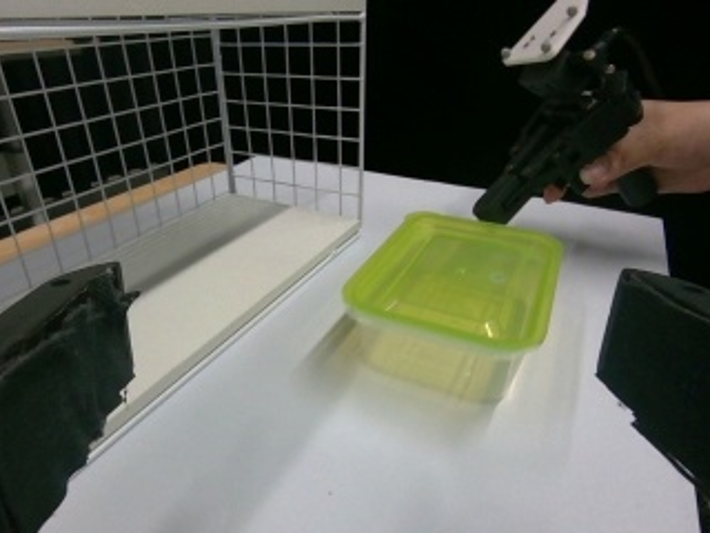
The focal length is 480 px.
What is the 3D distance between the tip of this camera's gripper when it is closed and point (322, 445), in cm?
15.4

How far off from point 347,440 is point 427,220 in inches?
7.52

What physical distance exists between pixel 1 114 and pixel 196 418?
1.024 feet

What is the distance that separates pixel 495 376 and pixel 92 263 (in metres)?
0.31

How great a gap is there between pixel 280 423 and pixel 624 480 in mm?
167

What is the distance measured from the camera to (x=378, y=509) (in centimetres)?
21.2

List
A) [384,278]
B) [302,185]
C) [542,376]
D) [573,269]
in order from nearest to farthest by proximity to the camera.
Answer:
1. [542,376]
2. [384,278]
3. [573,269]
4. [302,185]

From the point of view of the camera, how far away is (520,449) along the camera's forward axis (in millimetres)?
245

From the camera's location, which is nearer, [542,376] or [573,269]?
[542,376]

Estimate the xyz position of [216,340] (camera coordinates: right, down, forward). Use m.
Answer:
(-0.088, 0.047, 0.299)

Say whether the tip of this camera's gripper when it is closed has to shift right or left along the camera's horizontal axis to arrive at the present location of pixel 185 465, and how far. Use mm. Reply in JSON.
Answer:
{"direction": "left", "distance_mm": 84}

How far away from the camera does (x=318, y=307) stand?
354 mm

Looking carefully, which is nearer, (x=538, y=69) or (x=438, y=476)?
(x=438, y=476)

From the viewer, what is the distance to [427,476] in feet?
0.75

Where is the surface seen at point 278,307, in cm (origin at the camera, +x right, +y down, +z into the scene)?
(-5.7, 3.0, 35.2)

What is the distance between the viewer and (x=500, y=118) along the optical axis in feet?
2.17

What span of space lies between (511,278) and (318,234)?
6.71 inches

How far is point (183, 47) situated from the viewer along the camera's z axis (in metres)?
0.55

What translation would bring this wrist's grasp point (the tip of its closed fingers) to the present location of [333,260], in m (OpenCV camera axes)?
(-0.020, -0.012, 0.303)

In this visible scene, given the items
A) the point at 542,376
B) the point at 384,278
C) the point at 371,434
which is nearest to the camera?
the point at 371,434

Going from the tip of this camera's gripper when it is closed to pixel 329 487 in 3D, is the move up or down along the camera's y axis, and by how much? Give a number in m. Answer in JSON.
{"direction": "down", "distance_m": 0.094}

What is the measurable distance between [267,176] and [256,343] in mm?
315

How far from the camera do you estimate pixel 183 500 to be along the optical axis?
0.21 metres

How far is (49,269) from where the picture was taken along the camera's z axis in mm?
362

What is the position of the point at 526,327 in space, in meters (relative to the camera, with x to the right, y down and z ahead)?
(0.096, 0.034, 0.278)

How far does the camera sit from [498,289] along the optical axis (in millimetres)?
336
